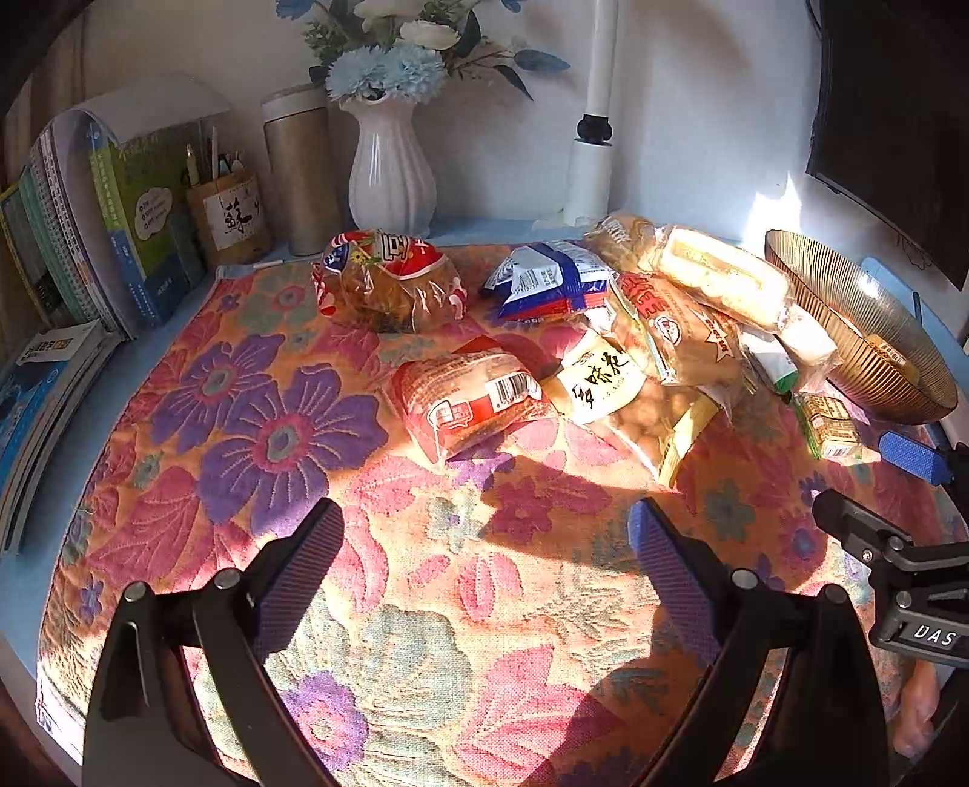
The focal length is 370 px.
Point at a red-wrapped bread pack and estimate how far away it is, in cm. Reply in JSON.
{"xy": [462, 397], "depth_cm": 16.6}
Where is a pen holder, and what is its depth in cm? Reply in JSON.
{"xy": [227, 206], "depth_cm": 31.1}
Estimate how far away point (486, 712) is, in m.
0.104
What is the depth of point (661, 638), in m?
0.120
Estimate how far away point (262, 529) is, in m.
0.152
